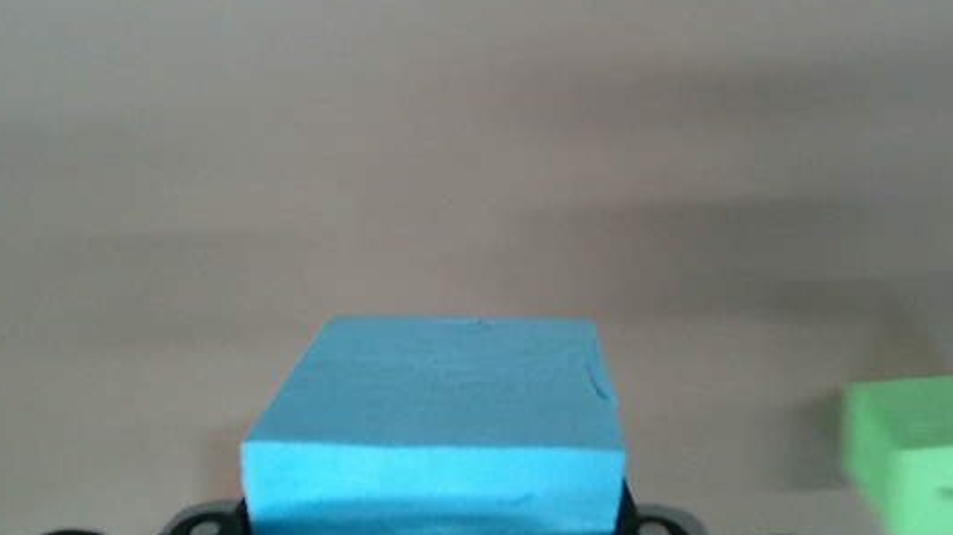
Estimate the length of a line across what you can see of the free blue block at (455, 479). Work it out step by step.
Actual size ≈ 6.3 cm
Opposite edges: (244, 479), (622, 479)
Apparent size = 622 − 244 = 378 px
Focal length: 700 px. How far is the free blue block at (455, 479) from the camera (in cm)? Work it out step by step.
Distance = focal length × actual size ÷ apparent size = 700 × 6.3 ÷ 378 = 11.7 cm
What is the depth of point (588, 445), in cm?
11.4
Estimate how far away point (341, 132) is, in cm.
37.6
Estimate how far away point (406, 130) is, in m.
0.373
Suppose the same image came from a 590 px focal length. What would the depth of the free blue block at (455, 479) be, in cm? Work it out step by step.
Distance = focal length × actual size ÷ apparent size = 590 × 6.3 ÷ 378 = 9.8 cm
